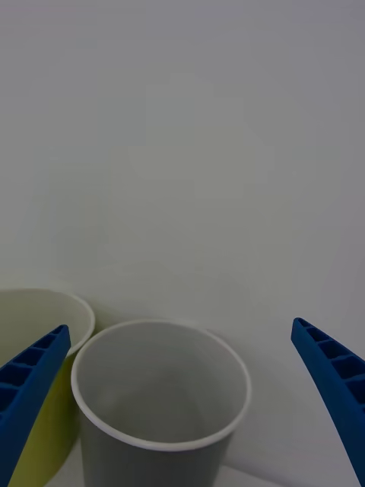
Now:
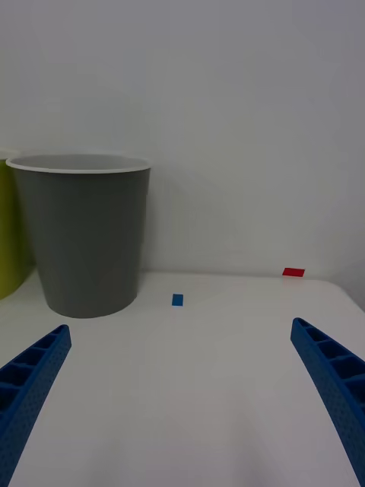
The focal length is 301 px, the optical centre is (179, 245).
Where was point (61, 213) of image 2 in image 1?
[122, 471]
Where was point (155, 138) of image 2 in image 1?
[252, 321]
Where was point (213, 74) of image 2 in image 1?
[344, 266]
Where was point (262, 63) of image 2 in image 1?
out of view
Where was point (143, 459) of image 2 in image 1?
out of view
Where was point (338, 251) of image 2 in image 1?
out of view
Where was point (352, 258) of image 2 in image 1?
out of view
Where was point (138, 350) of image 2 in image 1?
out of view
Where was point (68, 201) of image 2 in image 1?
[133, 464]
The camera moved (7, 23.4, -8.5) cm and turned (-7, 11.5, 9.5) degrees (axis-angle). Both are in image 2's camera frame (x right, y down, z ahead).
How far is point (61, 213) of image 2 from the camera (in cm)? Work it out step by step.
In image 1: (122, 471)
Lens distortion: small
Without the rotation = (122, 471) rotated by (7, -11.5, -9.5) degrees = (99, 437)
Shift in y = 437 - 213 = 224 px
Pixels from centre = 437 - 245 = 192 px
Depth = (focal length · move down - pixels from centre · move ahead) / shift = (301 · 23.4 - 192 · (-8.5)) / 224 = (7043.4 - (-1632)) / 224 = 8675.4 / 224 = 38.7 cm
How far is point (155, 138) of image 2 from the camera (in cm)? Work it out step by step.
In image 1: (252, 321)
Lens distortion: small
Without the rotation = (252, 321) rotated by (7, -11.5, -9.5) degrees = (197, 274)
Shift in y = 274 - 138 = 136 px
Pixels from centre = 274 - 245 = 29 px
Depth = (focal length · move down - pixels from centre · move ahead) / shift = (301 · 23.4 - 29 · (-8.5)) / 136 = (7043.4 - (-246.5)) / 136 = 7289.9 / 136 = 53.6 cm
